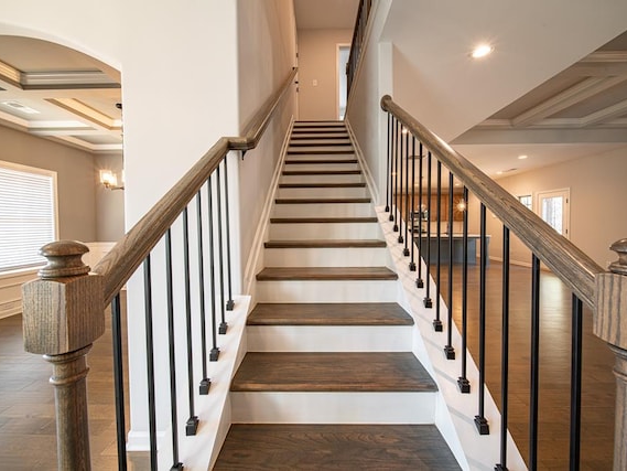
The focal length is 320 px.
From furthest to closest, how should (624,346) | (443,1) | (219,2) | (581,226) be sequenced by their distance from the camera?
(581,226)
(443,1)
(219,2)
(624,346)

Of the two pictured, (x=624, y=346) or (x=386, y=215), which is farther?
(x=386, y=215)

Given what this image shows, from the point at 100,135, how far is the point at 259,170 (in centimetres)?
478

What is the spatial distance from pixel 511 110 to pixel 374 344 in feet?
16.6

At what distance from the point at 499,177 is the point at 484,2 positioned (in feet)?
28.6

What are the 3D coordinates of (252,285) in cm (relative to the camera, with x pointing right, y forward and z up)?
(-36, 188, -29)

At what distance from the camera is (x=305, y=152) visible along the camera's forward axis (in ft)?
13.6

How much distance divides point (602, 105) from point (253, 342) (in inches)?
243

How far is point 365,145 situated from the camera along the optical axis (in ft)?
11.4

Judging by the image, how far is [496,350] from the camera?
2.87 meters

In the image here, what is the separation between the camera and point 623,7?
79.5 inches

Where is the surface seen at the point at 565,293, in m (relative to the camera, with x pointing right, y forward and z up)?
(4.17, 5.24, -0.97)

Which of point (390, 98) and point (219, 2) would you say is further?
point (390, 98)

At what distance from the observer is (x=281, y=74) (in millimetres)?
3837

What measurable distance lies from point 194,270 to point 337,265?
102 cm

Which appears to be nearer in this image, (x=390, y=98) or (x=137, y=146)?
(x=137, y=146)

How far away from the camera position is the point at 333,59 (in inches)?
311

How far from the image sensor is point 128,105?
1.71 metres

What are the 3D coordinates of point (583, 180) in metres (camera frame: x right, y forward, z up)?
(5.94, 6.98, 1.21)

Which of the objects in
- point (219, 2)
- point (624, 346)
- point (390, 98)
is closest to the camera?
point (624, 346)

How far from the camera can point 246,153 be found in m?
1.93

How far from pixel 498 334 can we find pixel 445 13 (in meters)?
2.94

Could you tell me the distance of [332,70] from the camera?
7.93 metres
